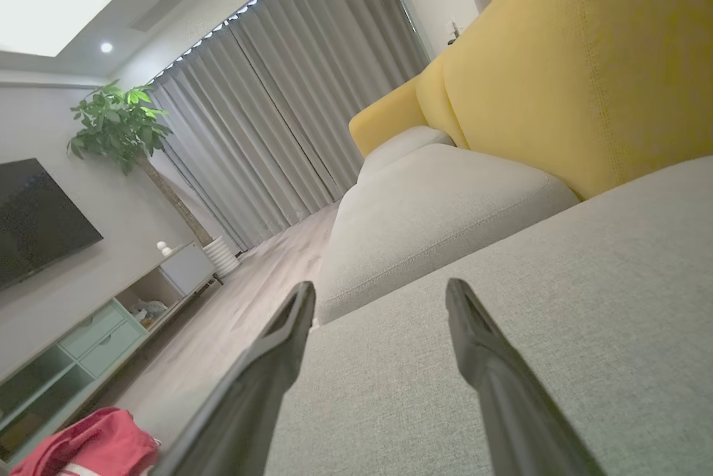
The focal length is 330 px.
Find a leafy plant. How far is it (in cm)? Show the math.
Position in the image: (117, 122)
Edges: (75, 155), (149, 107)
Size in pixels = sqrt((149 - 75)^2 + (155 - 107)^2) = 88 px
True size ≈ 74.1 cm
Depth = focal length * true size / size in pixels = 330 * 74.1 / 88 = 277.9 cm
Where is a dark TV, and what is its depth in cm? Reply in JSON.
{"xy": [13, 224], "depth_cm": 191.2}
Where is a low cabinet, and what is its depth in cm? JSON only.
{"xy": [85, 344], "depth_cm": 180.9}
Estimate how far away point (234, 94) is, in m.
3.34
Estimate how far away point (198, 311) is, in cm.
266.5
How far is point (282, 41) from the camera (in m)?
3.13
